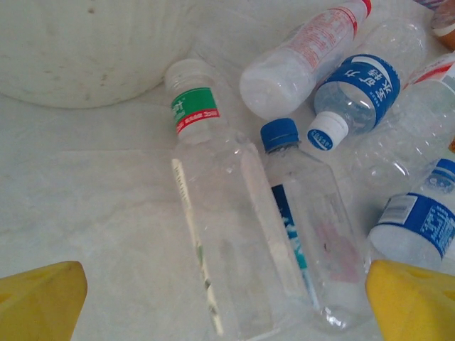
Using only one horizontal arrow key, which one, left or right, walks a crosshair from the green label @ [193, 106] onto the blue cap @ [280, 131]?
right
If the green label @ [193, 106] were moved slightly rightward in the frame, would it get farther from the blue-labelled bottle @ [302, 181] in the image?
no
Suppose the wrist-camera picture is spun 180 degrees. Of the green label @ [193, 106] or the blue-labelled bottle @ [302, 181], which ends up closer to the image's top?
the blue-labelled bottle
